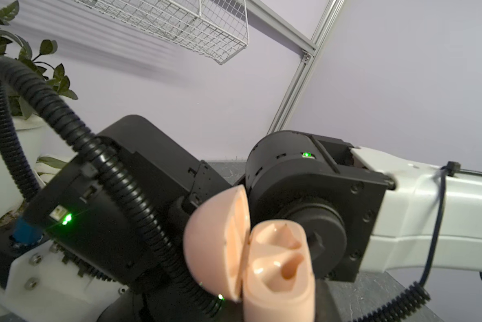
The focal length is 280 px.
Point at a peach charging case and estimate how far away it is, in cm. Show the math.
Pixel: (255, 268)
Edge pixels: (229, 299), (307, 244)
Size in pixels = √((307 - 229)² + (299 - 244)²) = 95 px
Real size ≈ 2.5 cm
Distance = focal length × real size / size in pixels = 280 × 2.5 / 95 = 7.4 cm
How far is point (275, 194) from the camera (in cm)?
13.0
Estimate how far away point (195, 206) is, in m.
0.131
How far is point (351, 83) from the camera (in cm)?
83.8
